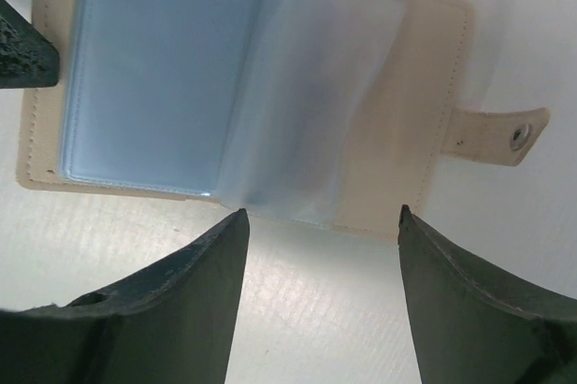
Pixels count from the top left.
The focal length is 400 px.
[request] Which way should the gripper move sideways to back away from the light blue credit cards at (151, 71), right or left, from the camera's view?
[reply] right
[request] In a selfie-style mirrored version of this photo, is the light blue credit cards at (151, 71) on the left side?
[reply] no
